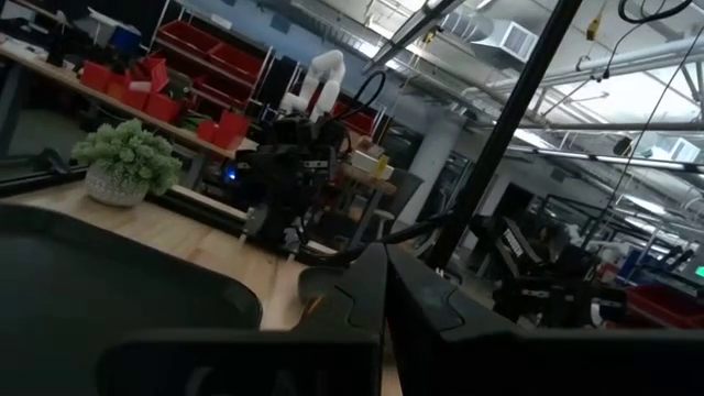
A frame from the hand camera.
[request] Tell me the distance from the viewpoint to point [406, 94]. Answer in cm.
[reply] It's about 537.6 cm away.
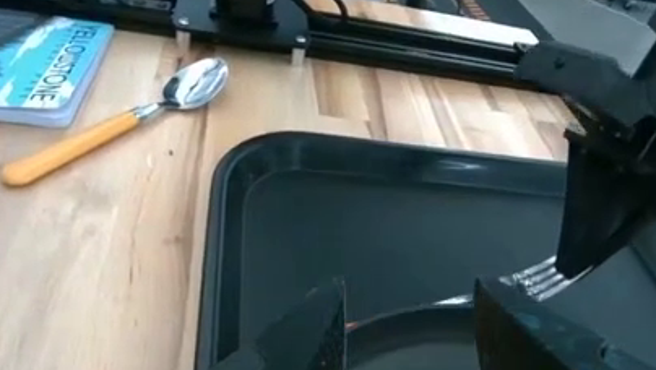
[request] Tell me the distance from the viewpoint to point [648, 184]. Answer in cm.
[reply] It's about 26.1 cm away.
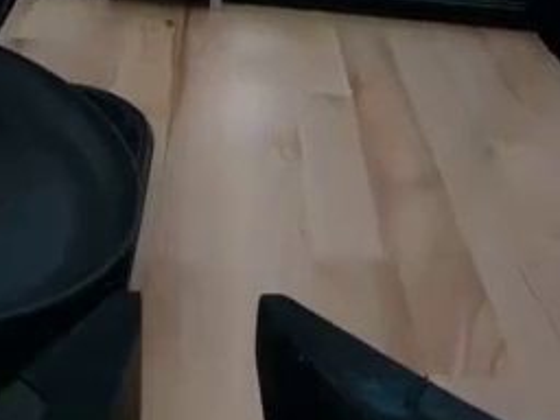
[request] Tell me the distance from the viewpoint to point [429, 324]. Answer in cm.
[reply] It's about 39.1 cm away.
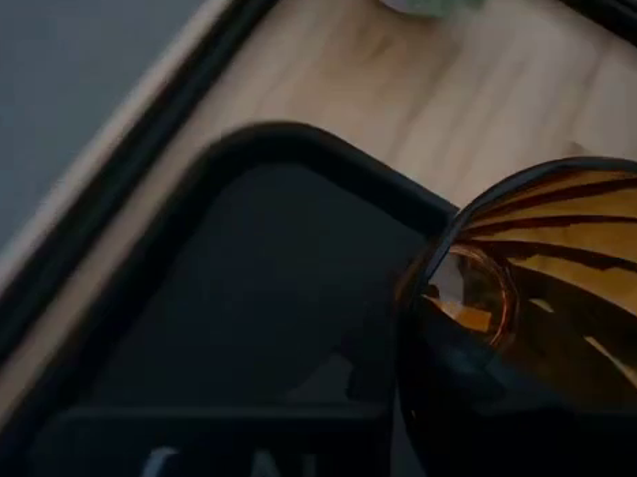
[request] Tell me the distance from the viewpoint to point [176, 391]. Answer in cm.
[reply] It's about 24.7 cm away.
